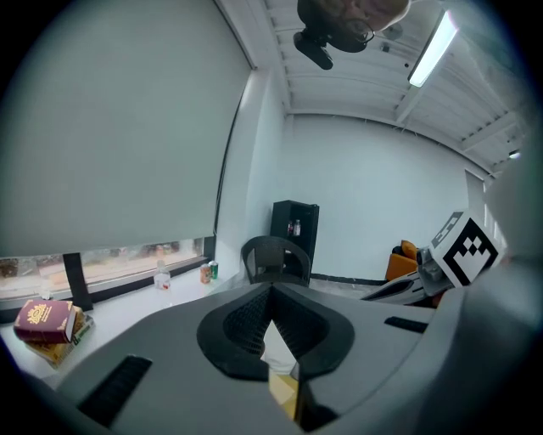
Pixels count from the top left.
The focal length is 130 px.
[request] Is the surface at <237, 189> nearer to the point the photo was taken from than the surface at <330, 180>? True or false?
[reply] True
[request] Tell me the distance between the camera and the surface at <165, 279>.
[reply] Approximately 41.9 cm
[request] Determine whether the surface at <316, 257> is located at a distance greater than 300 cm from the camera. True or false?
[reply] False
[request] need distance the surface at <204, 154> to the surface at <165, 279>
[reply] Approximately 81.8 cm
